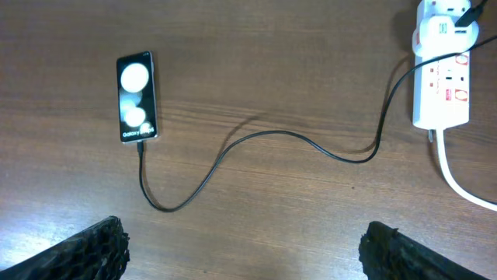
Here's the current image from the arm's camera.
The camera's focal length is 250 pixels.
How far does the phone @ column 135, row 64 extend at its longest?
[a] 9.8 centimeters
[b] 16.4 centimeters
[b] 16.4 centimeters
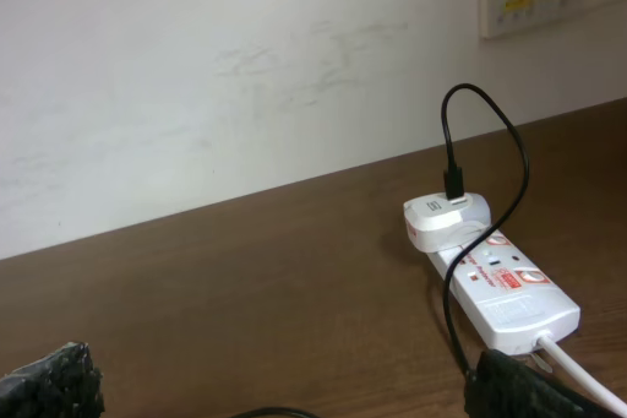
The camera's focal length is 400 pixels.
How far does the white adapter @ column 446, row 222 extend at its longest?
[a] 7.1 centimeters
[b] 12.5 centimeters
[a] 7.1 centimeters
